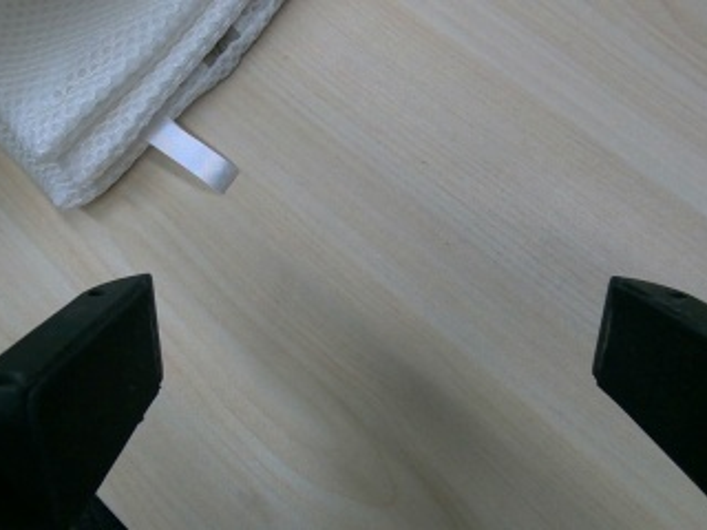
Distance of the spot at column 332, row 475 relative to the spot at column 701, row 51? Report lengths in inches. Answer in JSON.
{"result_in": 7.1}
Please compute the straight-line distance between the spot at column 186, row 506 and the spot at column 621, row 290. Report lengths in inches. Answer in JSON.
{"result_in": 5.3}
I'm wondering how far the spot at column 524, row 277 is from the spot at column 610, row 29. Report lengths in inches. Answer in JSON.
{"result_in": 3.5}
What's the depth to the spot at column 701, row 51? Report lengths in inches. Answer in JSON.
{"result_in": 6.3}
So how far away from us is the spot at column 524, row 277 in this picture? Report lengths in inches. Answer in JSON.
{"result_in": 5.9}
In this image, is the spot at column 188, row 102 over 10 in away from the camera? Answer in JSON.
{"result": false}
